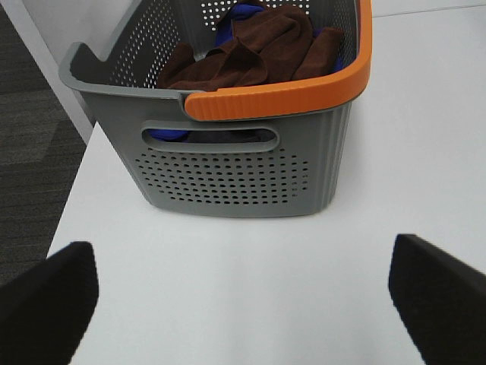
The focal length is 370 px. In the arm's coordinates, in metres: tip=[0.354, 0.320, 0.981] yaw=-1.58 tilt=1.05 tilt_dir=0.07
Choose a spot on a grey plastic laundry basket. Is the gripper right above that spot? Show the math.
Grey plastic laundry basket: pixel (228, 183)
Where the gripper would land: below the picture
Error right in the picture ≈ -0.034 m
Error up in the picture ≈ 0.170 m
Picture right, in the arm's axes = (cos(yaw), sin(yaw)) = (cos(-1.58), sin(-1.58)) = (-0.009, -1.000)
Picture up, in the arm's axes = (-sin(yaw), cos(yaw)) = (1.000, -0.009)
Move = error right * picture right + error up * picture up = -0.034 * (-0.009, -1.000) + 0.170 * (1.000, -0.009) = (0.170, 0.032) m
Goal = tip + move = (0.354, 0.320) + (0.170, 0.032) = (0.524, 0.352) m
Distance to move = sqrt(0.170^2 + 0.032^2) = 0.173 m
Lined up (within 0.02 m)? 0.173 >= 0.02, so no
